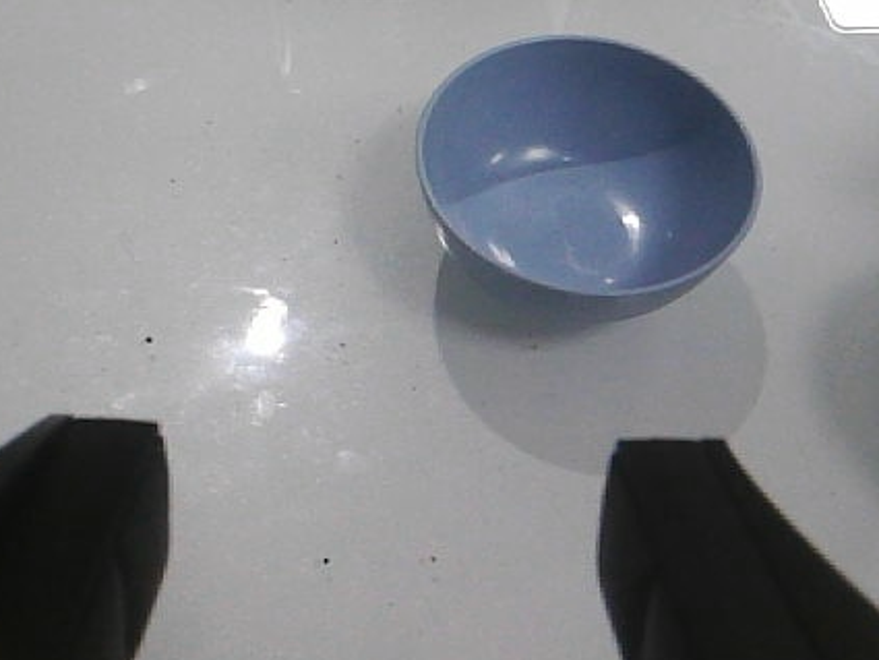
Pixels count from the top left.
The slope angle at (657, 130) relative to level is 66 deg.
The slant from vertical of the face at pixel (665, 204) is 37 deg.
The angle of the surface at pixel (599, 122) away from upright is 32 deg.
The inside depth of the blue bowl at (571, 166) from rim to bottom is 5.5 cm.
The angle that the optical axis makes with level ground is 58 deg.
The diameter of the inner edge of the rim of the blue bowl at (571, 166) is 12.9 cm.
